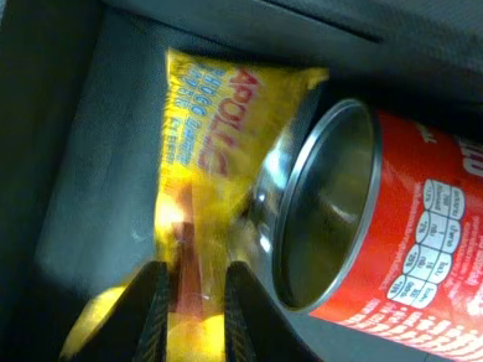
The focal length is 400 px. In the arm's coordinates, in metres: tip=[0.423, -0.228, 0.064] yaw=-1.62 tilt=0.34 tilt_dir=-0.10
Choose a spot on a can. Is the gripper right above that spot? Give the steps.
Can: at (420, 246)
Going straight down, the gripper lands at: (187, 201)
Gap right in the image: about 0.054 m
Gap up in the image: about 0.010 m, ignoring height (the point only appears below the landing spot because of the viewpoint)
Image right, in the arm's axes = (cos(yaw), sin(yaw)) = (cos(-1.62), sin(-1.62)) = (-0.049, -0.999)
Image up, in the arm's axes = (-sin(yaw), cos(yaw)) = (0.999, -0.049)
Move = gap right * image right + gap up * image up = 0.054 * (-0.049, -0.999) + 0.010 * (0.999, -0.049) = (0.007, -0.054) m
New position = tip + move = (0.423, -0.228) + (0.007, -0.054) = (0.430, -0.282) m
Length of the move = sqrt(0.007^2 + (-0.054)^2) = 0.054 m
Lined up (within 0.02 m)? 0.054 >= 0.02, so no
